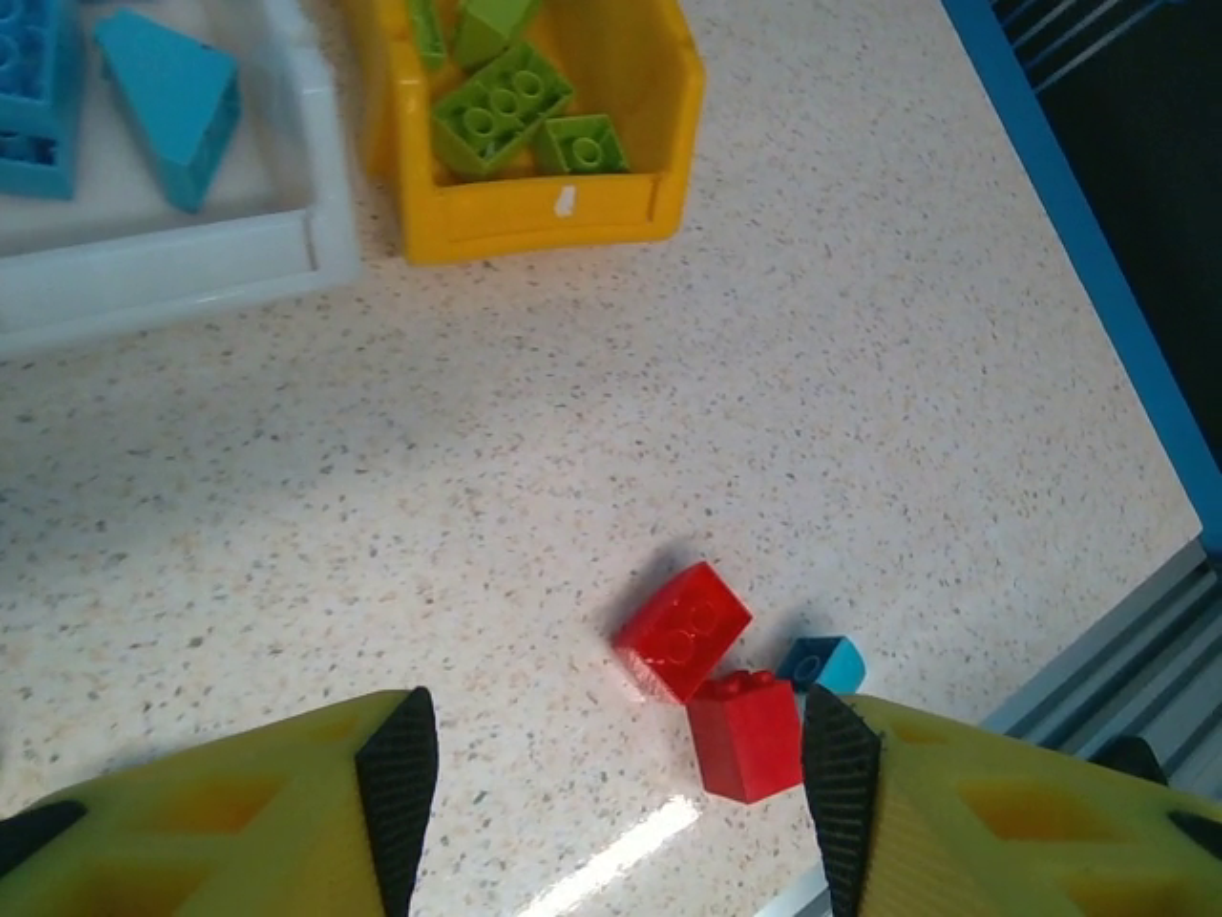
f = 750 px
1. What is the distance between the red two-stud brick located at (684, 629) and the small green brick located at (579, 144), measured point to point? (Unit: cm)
~21.0 centimeters
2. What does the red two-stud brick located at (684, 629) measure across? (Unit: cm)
~3.6 centimeters
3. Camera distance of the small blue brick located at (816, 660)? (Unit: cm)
~31.3 centimeters
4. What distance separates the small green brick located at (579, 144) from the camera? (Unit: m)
~0.322 meters
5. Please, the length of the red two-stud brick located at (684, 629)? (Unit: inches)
~2.0 inches
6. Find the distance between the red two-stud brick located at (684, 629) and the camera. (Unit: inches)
~11.4 inches
